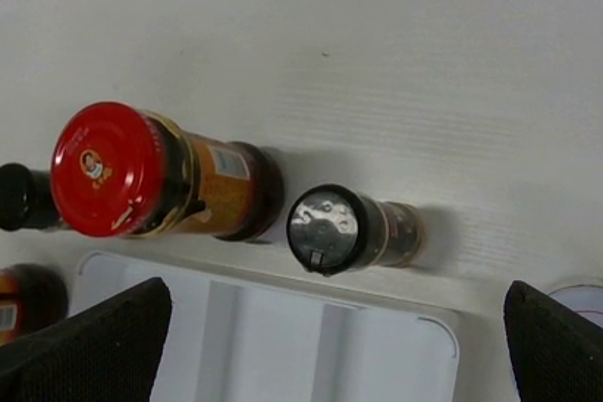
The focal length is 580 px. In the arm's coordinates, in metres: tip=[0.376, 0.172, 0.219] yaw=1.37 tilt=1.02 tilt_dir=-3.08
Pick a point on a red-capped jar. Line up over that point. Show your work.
Red-capped jar: at (131, 175)
Where the gripper would land: (483, 282)
Offset right in the picture ≈ -0.134 m
Offset up in the picture ≈ 0.049 m
Picture right, in the arm's axes = (cos(yaw), sin(yaw)) = (cos(1.37), sin(1.37)) = (0.199, 0.980)
Picture up, in the arm's axes = (-sin(yaw), cos(yaw)) = (-0.980, 0.199)
Move = offset right × picture right + offset up × picture up = -0.134 × (0.199, 0.980) + 0.049 × (-0.980, 0.199) = (-0.075, -0.122) m
Target = tip + move = (0.376, 0.172) + (-0.075, -0.122) = (0.301, 0.050) m
Length of the move = √((-0.075)² + (-0.122)²) = 0.143 m
Lined up before the move (within 0.02 m)? 0.143 ≥ 0.02, so no
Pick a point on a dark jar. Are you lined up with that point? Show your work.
Dark jar: at (11, 302)
Where the gripper would land: (483, 282)
Offset right in the picture ≈ -0.323 m
Offset up in the picture ≈ -0.019 m
Picture right, in the arm's axes = (cos(yaw), sin(yaw)) = (cos(1.37), sin(1.37)) = (0.199, 0.980)
Picture up, in the arm's axes = (-sin(yaw), cos(yaw)) = (-0.980, 0.199)
Move = offset right × picture right + offset up × picture up = -0.323 × (0.199, 0.980) + (-0.019) × (-0.980, 0.199) = (-0.046, -0.320) m
Target = tip + move = (0.376, 0.172) + (-0.046, -0.320) = (0.330, -0.148) m
Length of the move = √((-0.046)² + (-0.320)²) = 0.323 m
Lined up (within 0.02 m)? 0.323 ≥ 0.02, so no
